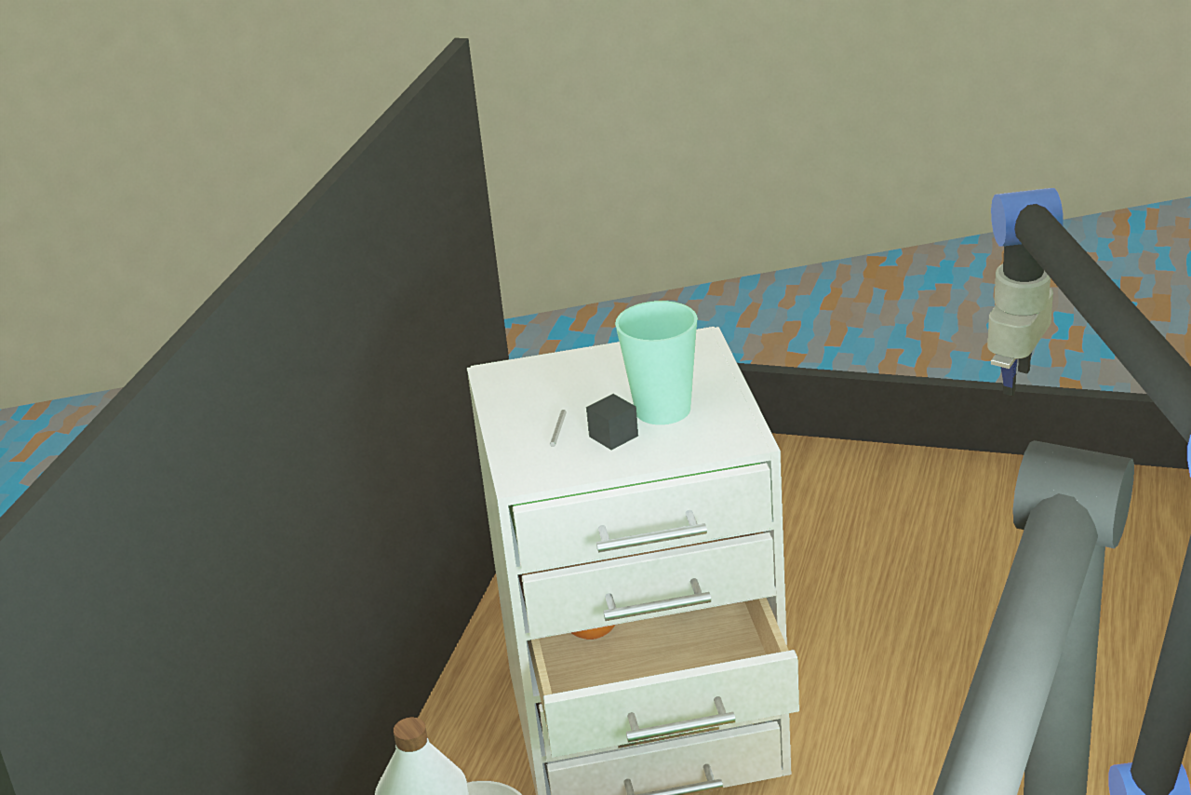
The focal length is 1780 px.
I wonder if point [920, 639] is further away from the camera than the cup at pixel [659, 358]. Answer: yep
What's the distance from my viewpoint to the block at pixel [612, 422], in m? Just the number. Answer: 1.78
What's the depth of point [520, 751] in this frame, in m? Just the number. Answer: 2.06
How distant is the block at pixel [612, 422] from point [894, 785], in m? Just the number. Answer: 0.55
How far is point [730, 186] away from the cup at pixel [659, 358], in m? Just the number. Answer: 3.05
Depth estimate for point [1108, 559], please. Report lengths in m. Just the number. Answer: 2.27
